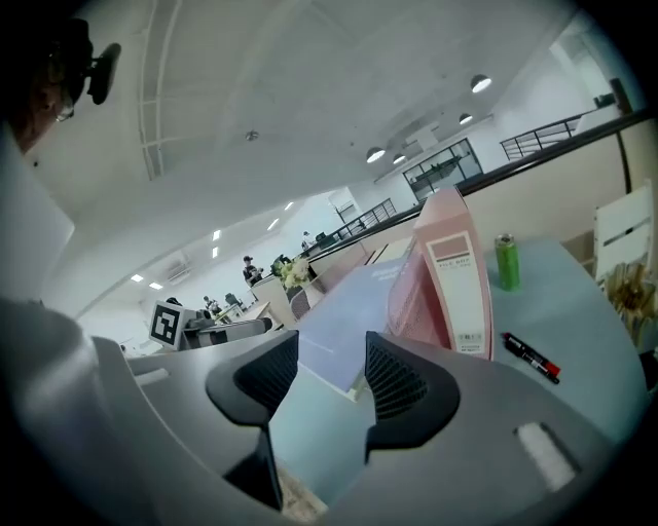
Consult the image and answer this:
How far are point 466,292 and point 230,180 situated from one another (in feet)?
10.591

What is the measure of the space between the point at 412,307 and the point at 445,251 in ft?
0.276

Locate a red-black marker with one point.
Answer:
[529,357]

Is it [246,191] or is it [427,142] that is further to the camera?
[427,142]

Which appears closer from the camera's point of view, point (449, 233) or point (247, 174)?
point (449, 233)

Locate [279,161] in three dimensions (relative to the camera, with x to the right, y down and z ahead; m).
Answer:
(-1.121, -2.044, 2.944)

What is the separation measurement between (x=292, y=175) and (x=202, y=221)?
83.36 inches

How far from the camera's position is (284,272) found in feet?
2.625

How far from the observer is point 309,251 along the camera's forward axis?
3.408m

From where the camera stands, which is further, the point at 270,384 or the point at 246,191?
the point at 246,191

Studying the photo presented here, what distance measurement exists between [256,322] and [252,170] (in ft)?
10.700

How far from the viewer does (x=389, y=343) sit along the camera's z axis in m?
0.081

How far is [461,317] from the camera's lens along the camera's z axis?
150 mm

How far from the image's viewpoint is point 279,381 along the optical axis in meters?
0.074

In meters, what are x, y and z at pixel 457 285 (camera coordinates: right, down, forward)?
(0.135, 0.031, 0.138)

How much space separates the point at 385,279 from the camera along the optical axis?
26.6 cm

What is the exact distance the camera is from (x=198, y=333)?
0.179 meters

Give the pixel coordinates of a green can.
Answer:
(506, 262)

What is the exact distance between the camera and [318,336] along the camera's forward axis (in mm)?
217
